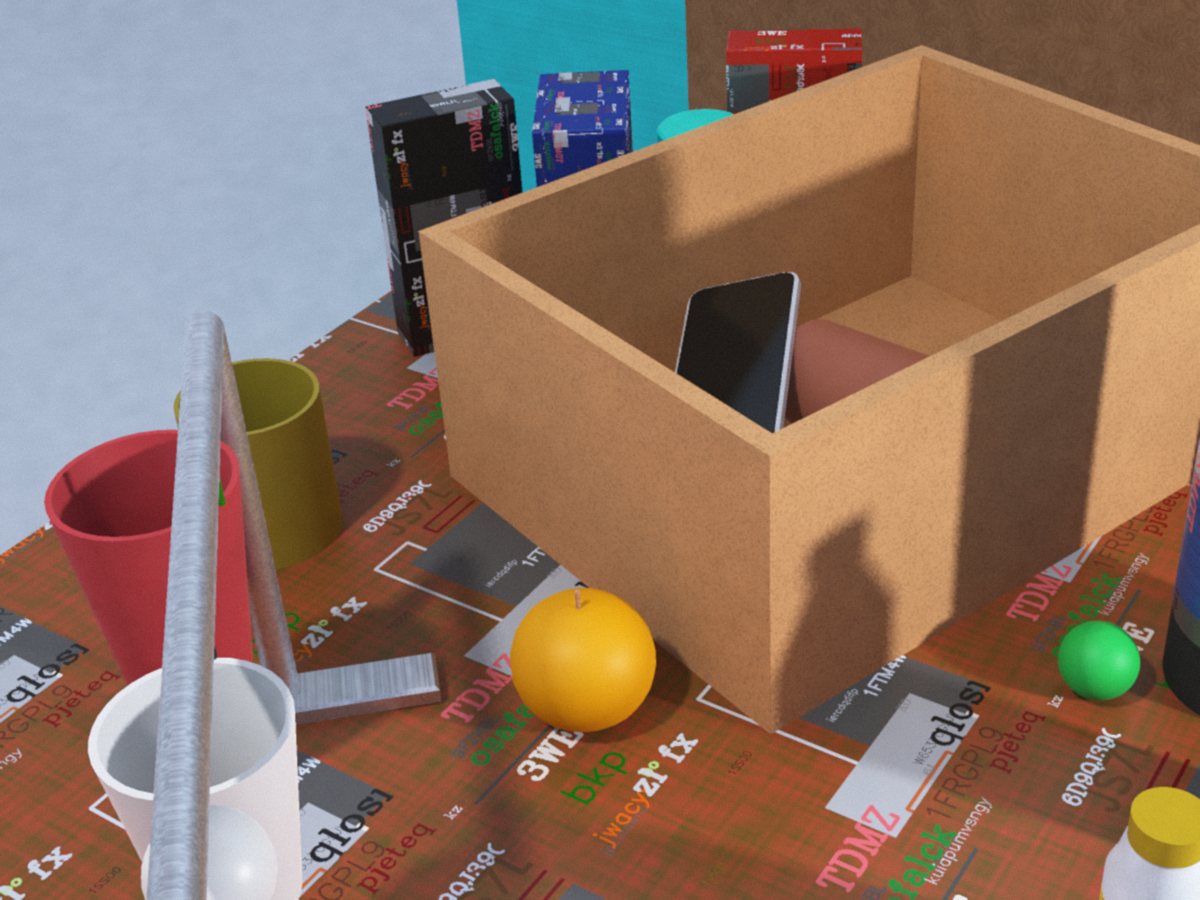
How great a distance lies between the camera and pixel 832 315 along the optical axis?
1195 millimetres

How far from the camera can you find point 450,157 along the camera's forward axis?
3.673 feet

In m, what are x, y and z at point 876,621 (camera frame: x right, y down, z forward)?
(0.141, 0.088, 0.874)

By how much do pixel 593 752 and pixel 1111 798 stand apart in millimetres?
250

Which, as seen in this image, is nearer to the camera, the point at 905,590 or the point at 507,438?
the point at 905,590

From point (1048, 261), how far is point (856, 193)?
0.448 feet

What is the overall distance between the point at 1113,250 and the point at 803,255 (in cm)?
20.3

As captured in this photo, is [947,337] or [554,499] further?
[947,337]

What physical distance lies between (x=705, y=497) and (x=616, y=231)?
273 mm

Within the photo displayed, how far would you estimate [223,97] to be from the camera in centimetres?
319.5

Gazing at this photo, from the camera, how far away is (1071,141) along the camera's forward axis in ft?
3.491

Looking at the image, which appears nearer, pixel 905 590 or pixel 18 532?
pixel 905 590

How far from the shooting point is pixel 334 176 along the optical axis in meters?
2.876

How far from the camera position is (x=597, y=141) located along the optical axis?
108.8 cm

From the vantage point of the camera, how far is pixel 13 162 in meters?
3.002

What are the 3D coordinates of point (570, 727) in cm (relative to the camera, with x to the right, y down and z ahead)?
(-1.5, 13.7, 84.6)

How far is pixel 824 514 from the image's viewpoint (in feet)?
2.650
